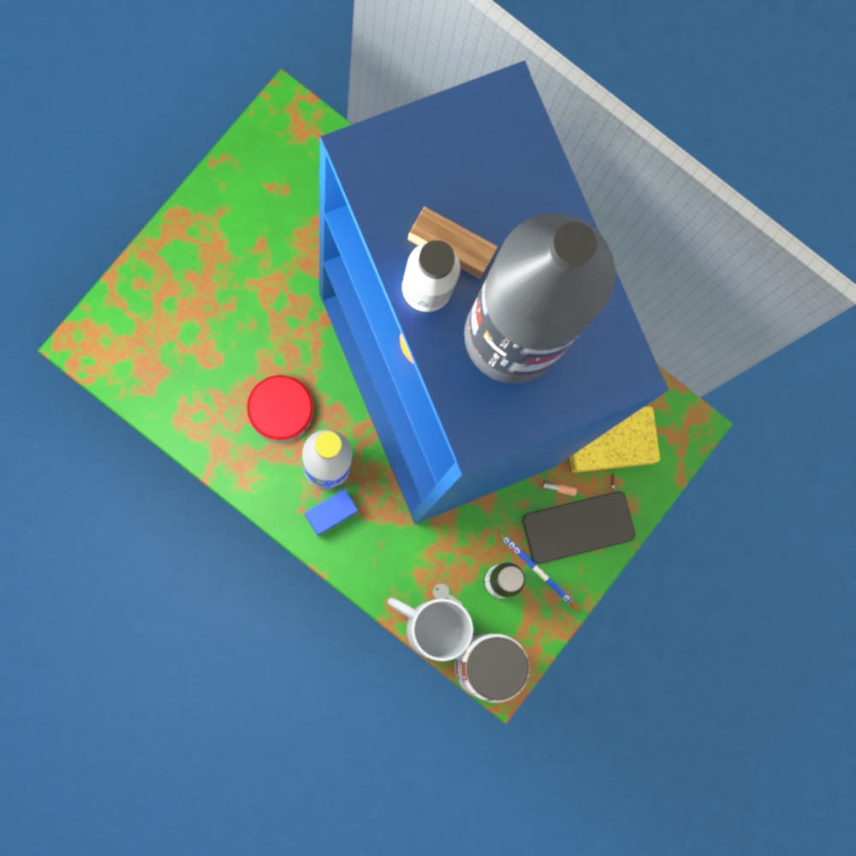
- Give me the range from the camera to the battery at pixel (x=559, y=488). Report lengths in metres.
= 1.89
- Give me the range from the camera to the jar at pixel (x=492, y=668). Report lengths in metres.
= 1.73
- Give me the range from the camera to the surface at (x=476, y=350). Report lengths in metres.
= 1.24
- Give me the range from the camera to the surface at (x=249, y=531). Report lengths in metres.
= 2.48
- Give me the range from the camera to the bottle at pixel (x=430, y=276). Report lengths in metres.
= 1.19
